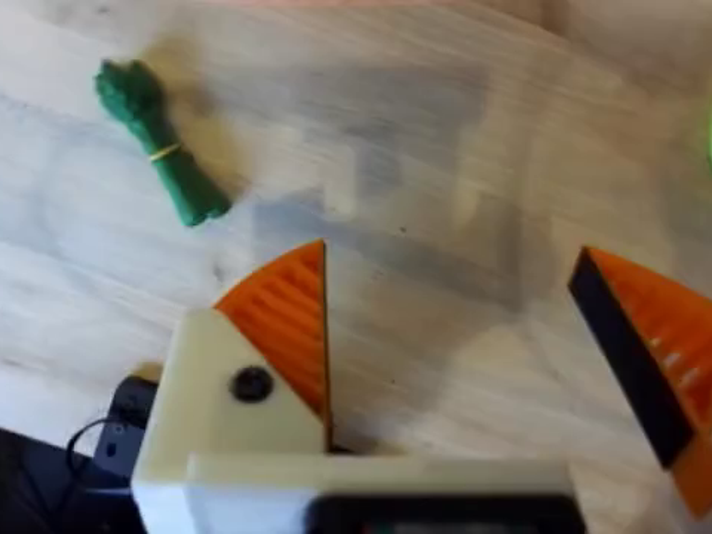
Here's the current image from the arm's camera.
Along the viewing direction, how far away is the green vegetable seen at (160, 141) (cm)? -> It's 30.8cm away.
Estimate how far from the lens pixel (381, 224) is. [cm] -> Roughly 33.7cm from the viewpoint.
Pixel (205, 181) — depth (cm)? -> Depth: 31.7cm.
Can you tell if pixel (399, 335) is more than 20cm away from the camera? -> Yes
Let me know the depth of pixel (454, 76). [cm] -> 32.7cm, roughly.
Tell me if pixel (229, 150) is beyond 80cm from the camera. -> No
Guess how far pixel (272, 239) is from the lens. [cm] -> Estimated at 33.3cm.
